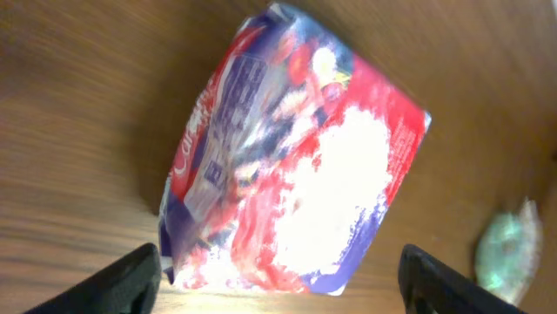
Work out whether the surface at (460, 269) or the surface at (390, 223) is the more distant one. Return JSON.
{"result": "surface at (460, 269)"}
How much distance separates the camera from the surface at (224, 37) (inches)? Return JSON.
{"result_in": 6.0}
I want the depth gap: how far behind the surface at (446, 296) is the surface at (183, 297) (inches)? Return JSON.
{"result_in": 4.3}
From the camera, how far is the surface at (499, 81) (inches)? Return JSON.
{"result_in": 13.6}
